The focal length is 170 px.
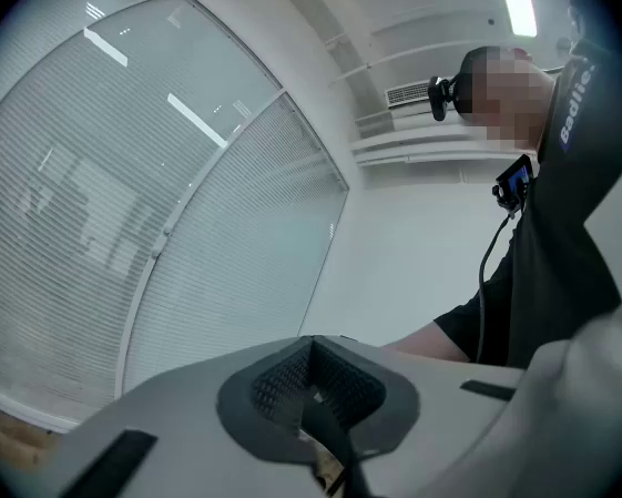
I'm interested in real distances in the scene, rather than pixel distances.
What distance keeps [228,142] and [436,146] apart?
149.3 cm

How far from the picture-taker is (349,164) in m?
1.528

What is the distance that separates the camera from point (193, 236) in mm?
675

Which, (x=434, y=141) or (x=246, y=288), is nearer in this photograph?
(x=246, y=288)

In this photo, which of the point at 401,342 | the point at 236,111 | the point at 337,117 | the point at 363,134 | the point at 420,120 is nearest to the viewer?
the point at 401,342

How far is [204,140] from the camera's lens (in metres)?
0.642

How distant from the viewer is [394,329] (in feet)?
3.306

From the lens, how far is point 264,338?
3.266 ft

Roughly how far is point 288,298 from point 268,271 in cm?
28.1

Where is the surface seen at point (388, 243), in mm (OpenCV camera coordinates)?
(645, -50, 1319)

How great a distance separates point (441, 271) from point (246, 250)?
4.302 ft

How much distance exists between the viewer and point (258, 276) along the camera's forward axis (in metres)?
0.957

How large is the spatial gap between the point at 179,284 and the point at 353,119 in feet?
6.733

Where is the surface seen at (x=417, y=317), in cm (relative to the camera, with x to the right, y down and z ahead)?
(72.4, 46.2, 97.0)

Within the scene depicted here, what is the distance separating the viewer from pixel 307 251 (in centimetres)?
127.7

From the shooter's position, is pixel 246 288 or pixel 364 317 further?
pixel 364 317

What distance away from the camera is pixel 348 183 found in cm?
154.8

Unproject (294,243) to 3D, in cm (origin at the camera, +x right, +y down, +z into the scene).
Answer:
(-11.6, -3.9, 116.4)

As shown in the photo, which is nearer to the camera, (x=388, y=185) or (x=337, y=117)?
(x=337, y=117)

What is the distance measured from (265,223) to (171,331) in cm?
75.2

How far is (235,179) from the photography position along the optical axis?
0.804 meters

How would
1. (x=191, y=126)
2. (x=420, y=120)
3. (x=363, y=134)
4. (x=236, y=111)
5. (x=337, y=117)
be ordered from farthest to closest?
1. (x=363, y=134)
2. (x=337, y=117)
3. (x=420, y=120)
4. (x=236, y=111)
5. (x=191, y=126)

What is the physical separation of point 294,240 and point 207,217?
58.6 cm
